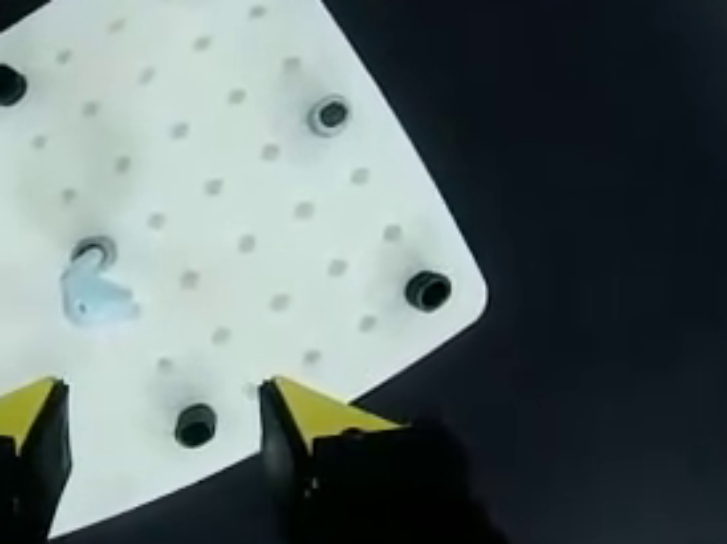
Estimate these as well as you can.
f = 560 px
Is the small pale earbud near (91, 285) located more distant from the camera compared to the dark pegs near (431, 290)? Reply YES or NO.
NO

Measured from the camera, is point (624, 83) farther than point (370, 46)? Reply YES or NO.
YES

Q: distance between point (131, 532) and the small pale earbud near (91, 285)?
10.0 cm

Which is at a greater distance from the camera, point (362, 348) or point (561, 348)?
point (561, 348)

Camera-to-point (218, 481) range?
17.5 cm

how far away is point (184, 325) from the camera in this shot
16.1 cm

